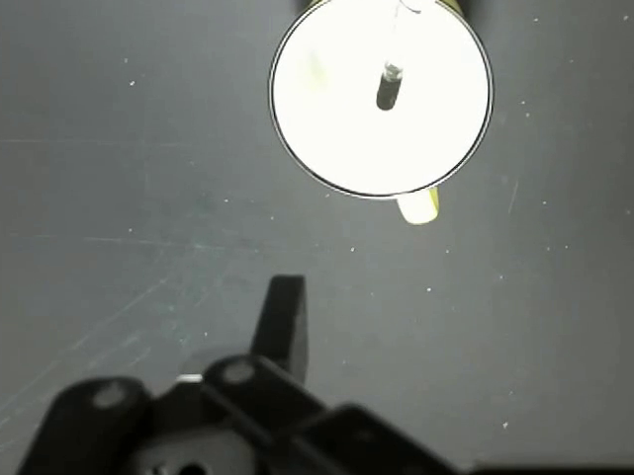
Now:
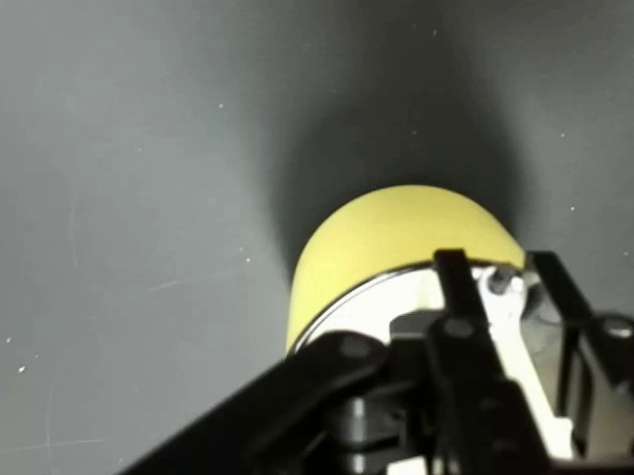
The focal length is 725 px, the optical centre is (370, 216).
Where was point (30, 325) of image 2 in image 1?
[133, 48]
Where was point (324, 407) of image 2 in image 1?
on the gripper
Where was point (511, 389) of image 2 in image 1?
on the gripper
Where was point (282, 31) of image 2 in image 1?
out of view
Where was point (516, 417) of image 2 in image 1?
on the gripper
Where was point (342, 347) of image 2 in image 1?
on the gripper
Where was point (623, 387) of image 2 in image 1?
on the gripper
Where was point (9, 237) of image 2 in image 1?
out of view
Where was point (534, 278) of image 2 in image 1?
on the gripper
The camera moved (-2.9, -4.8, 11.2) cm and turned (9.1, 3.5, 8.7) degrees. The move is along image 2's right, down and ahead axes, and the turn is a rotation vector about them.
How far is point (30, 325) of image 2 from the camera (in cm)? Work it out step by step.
In image 1: (133, 48)
Lens distortion: small
Corrected for the turn = (133, 48) rotated by (-9.1, -3.5, -8.7) degrees = (74, 204)
Disparity in y = 204 - 325 = -121 px
Pixels from centre = 204 - 216 = -12 px
Depth = (focal length · move down - pixels from centre · move ahead) / disparity = (725 · (-4.8) - (-12) · 11.2) / (-121) = (-3480 - (-134.4)) / (-121) = -3345.6 / (-121) = 27.6 cm
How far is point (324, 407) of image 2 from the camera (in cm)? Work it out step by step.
In image 1: it moves with the camera, so can't triangulate
Depth ≈ 10.8 cm
